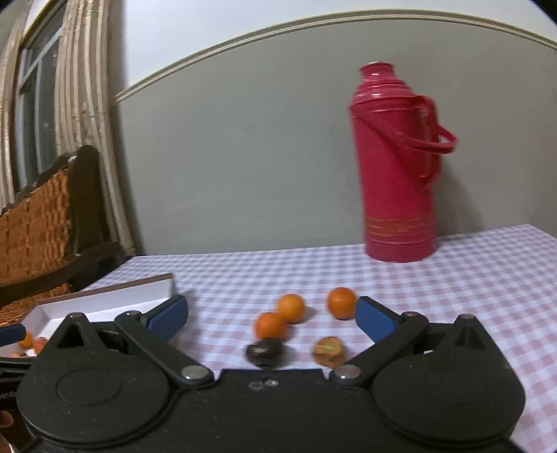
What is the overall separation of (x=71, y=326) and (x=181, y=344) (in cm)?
26.2

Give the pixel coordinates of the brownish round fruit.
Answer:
(329,350)

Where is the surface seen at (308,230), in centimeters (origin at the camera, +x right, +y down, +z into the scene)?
(8.7, -1.4, 61.7)

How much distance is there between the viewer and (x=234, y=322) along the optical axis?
1.122 ft

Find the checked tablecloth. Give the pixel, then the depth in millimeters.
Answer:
[470,279], 309 millimeters

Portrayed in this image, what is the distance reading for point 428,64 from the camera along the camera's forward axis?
1.372 feet

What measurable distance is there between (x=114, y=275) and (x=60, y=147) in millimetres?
617

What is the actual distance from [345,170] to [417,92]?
10.28 inches

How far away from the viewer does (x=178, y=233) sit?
73.9 centimetres

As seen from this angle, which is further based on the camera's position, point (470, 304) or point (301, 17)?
point (301, 17)

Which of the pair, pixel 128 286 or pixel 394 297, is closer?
pixel 394 297

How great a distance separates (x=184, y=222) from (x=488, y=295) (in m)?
0.729

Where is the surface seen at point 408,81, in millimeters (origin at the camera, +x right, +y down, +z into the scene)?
(308, -351, 449)

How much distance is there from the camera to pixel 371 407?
0.145 feet

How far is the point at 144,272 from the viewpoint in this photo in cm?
59.9

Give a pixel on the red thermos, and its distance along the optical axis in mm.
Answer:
(397, 167), 385 mm

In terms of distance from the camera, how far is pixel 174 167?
0.685 metres

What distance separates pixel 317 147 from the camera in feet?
1.830

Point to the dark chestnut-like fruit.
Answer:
[265, 352]

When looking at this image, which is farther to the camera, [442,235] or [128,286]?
[442,235]

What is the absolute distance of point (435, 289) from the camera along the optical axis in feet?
1.033
